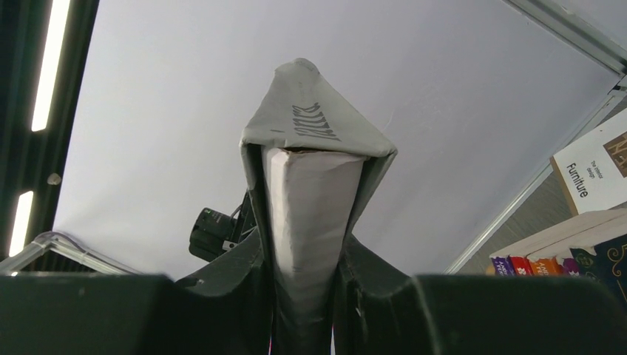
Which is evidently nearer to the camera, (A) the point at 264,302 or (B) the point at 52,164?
(A) the point at 264,302

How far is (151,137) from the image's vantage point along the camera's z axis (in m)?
0.728

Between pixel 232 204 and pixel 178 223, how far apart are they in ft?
0.543

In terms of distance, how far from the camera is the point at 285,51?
2.077 feet

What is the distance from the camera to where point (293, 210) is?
7.9 cm

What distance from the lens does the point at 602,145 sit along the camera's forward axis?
0.486 meters

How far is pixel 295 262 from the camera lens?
0.087 m

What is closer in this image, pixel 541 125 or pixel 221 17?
pixel 221 17

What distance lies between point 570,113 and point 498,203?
0.231 metres

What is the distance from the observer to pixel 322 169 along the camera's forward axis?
0.075 meters

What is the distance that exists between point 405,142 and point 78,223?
2.846 feet

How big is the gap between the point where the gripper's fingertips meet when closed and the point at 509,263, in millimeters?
221

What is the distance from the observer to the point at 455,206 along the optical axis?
0.755m

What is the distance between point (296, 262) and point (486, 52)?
0.684 m

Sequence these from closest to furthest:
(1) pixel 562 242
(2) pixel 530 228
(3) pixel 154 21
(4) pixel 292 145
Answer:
1. (4) pixel 292 145
2. (1) pixel 562 242
3. (2) pixel 530 228
4. (3) pixel 154 21

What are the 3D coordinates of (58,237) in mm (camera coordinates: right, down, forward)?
(-645, 144, 811)

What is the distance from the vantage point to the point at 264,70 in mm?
649

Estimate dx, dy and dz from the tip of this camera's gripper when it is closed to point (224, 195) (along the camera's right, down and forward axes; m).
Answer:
(-0.203, 0.016, 0.626)

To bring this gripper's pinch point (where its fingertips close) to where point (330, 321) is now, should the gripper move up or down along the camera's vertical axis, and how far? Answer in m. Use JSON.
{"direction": "down", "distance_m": 0.027}

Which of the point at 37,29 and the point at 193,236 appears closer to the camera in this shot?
the point at 193,236

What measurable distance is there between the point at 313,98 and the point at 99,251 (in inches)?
39.64

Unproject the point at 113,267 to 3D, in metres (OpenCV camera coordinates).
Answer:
(-0.554, 0.243, 0.896)

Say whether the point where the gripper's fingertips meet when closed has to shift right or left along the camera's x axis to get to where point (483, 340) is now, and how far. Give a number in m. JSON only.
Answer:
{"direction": "right", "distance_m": 0.019}

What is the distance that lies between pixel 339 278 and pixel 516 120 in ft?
2.406

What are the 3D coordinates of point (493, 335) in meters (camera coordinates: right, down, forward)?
(0.017, 0.014, 0.030)

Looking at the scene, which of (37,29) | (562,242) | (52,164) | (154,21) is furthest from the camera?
(52,164)

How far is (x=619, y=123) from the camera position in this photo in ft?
1.571
